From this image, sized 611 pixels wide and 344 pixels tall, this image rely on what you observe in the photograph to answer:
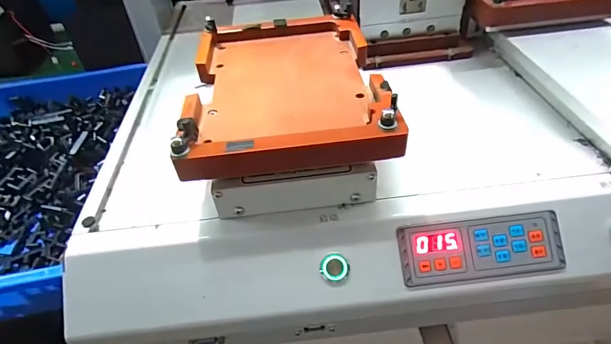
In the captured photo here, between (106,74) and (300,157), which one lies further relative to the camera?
(106,74)

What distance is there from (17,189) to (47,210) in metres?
0.060

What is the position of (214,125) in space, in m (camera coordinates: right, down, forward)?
(-0.070, -0.036, 0.294)

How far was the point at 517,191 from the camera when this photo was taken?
0.974 feet

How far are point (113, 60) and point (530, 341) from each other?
37.50 inches

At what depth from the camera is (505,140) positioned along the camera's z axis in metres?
0.351

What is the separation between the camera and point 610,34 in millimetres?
382

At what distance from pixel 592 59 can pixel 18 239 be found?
2.225 ft

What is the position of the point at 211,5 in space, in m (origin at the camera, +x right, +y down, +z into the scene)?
(-0.157, -0.276, 0.636)

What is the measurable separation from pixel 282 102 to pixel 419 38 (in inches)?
9.02

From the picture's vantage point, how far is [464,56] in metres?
0.449

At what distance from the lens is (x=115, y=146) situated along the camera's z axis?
36.2cm

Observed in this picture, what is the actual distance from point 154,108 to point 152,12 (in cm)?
20.4

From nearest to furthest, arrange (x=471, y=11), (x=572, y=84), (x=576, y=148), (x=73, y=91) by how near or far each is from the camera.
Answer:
1. (x=576, y=148)
2. (x=572, y=84)
3. (x=471, y=11)
4. (x=73, y=91)

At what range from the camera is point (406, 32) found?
44.5 cm

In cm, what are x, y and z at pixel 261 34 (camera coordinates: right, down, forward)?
(-4.5, -14.2, 39.6)

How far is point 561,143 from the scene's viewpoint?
1.092 ft

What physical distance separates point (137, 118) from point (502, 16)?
0.404 meters

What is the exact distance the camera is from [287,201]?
291mm

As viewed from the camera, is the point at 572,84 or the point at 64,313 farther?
the point at 572,84

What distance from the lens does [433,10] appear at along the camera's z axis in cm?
43.2

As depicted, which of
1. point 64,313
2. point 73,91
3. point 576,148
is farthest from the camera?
point 73,91
